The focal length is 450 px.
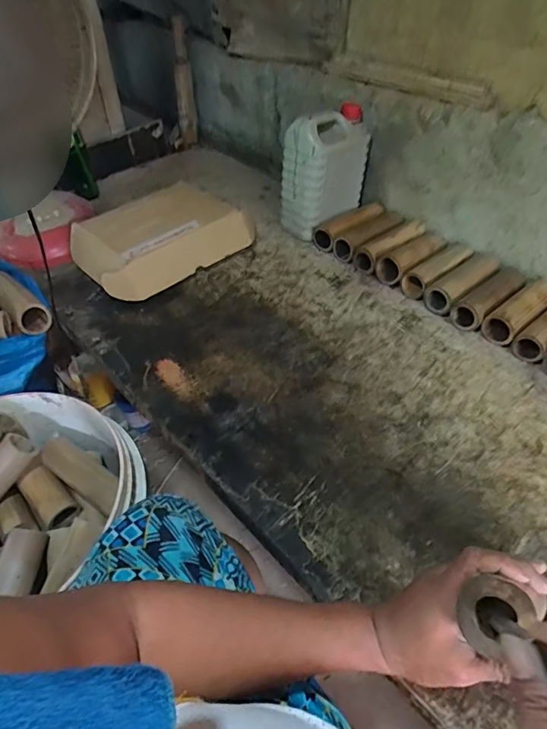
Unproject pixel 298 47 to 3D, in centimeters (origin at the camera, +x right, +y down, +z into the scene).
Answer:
(5.9, -75.2, 107.7)

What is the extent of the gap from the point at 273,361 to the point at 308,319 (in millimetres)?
121

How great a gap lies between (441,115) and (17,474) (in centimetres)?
96.9

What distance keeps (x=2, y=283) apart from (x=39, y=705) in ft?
2.397

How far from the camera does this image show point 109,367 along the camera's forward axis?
28.91 inches

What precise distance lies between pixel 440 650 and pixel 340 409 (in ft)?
1.145

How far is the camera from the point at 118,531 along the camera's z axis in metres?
0.502

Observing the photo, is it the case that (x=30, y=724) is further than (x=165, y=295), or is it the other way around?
(x=165, y=295)

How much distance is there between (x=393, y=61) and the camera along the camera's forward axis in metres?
0.900

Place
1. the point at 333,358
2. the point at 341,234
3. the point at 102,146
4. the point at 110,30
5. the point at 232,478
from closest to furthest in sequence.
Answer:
the point at 232,478
the point at 333,358
the point at 341,234
the point at 102,146
the point at 110,30

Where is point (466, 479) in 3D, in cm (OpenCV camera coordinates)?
(24.9, 14.9, 58.7)

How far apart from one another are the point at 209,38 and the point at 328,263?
0.810m

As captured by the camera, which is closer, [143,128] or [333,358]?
[333,358]

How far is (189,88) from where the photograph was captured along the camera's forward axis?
1.264 meters

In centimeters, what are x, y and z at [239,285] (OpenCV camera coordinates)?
(-6.6, -15.4, 88.0)

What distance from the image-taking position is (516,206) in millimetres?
821

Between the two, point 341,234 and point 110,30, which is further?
point 110,30

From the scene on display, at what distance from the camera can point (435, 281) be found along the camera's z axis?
2.698 feet

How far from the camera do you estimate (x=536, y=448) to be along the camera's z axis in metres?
0.623

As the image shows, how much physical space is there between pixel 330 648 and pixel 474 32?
3.105ft

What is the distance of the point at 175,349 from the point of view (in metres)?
0.752

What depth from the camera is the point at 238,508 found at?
56.1 centimetres

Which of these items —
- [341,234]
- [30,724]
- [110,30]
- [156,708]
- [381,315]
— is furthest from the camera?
[110,30]
